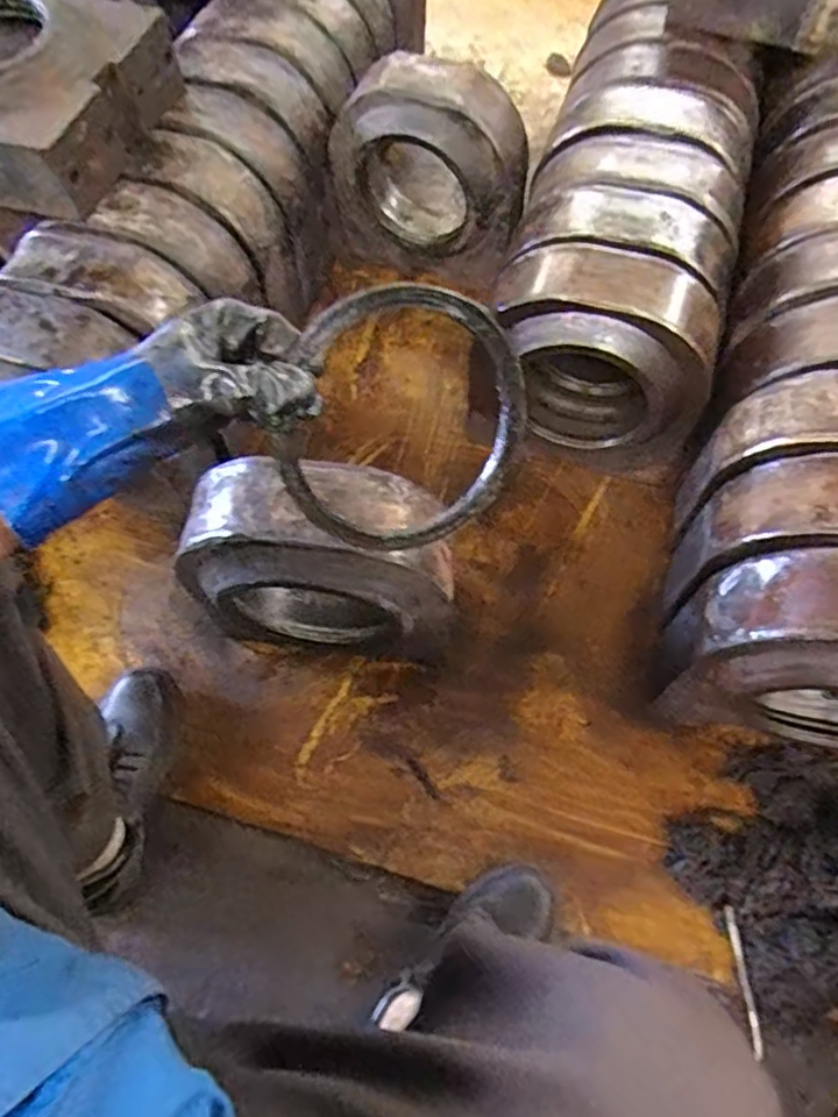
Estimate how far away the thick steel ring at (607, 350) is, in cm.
88.7
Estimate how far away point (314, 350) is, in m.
0.516
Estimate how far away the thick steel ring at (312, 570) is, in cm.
78.2
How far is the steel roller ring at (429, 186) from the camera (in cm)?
108.4
